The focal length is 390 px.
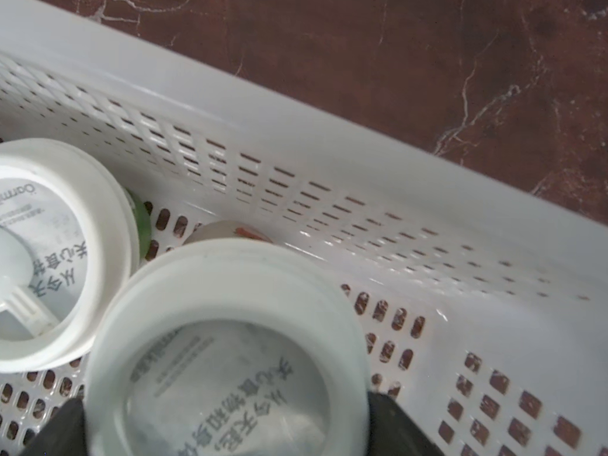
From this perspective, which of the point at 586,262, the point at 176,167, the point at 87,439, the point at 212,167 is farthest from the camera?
the point at 176,167

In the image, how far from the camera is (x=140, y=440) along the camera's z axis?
8.8 centimetres

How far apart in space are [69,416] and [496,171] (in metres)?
0.201

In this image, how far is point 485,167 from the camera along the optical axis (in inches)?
8.20

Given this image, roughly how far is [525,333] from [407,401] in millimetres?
68

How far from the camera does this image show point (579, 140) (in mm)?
211

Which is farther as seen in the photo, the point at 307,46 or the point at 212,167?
the point at 307,46

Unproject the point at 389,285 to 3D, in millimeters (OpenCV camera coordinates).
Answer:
(38, 24, 200)

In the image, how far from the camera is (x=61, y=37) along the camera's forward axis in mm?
85

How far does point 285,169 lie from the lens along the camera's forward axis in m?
0.108

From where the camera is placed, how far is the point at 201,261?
0.085 metres

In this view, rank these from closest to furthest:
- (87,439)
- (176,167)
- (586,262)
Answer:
(87,439) < (586,262) < (176,167)

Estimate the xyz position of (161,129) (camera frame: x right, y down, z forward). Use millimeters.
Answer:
(-42, -27, 109)

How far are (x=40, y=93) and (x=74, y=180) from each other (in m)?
0.038

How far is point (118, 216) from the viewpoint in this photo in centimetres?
11.8

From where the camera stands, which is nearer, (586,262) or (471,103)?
(586,262)

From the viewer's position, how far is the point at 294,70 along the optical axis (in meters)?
0.193

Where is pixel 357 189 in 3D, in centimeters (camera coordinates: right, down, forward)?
(1.3, -1.0, 10.5)

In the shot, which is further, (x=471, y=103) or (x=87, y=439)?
(x=471, y=103)

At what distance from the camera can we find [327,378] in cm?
8.8

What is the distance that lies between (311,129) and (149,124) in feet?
0.165

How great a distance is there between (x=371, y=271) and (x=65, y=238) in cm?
13.4

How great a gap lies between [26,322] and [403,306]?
0.162 metres
